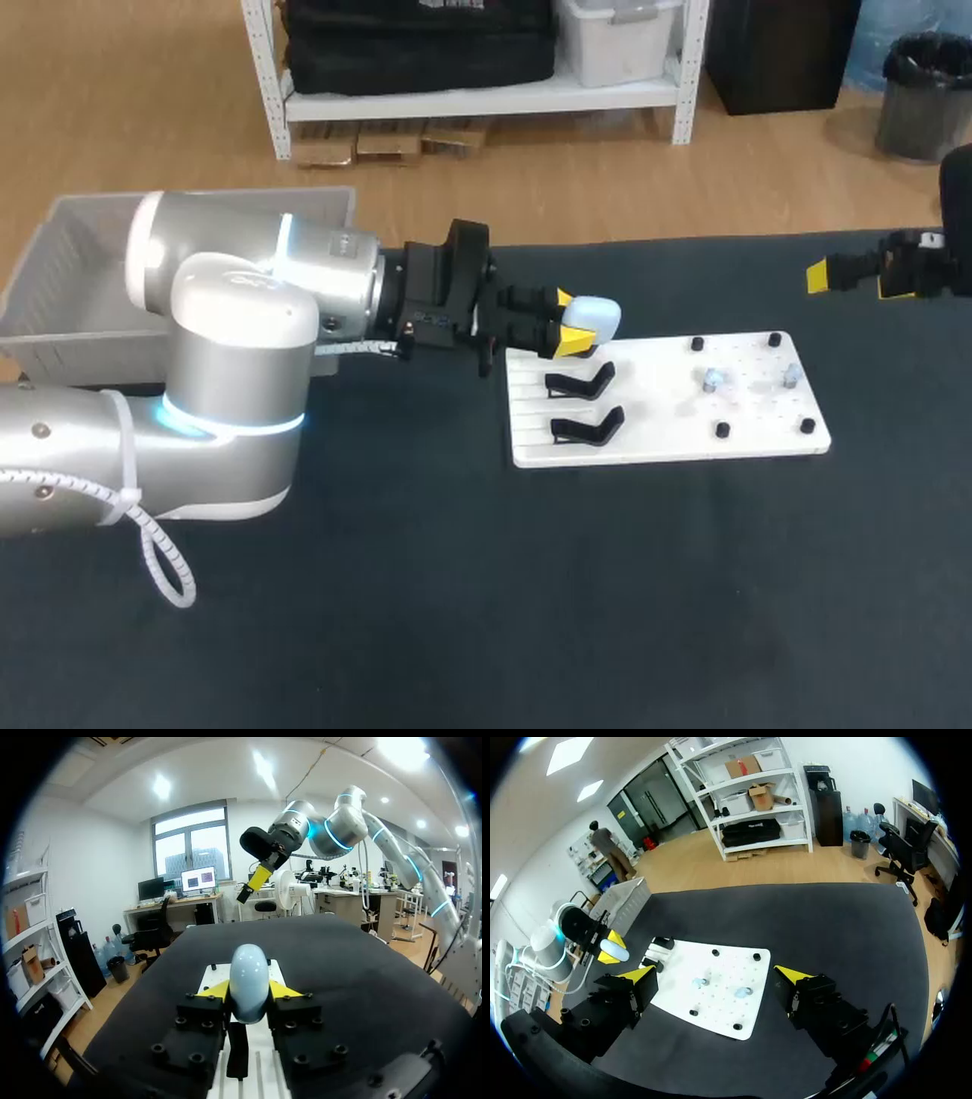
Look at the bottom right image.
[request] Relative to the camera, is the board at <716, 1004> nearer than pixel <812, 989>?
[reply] No
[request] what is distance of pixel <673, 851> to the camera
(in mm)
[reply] 3080mm
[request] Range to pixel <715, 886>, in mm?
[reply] 1746mm
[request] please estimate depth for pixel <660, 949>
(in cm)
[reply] 36.3cm
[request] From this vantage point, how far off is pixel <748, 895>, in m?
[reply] 0.382m
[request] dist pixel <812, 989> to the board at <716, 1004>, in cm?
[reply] 21.1cm
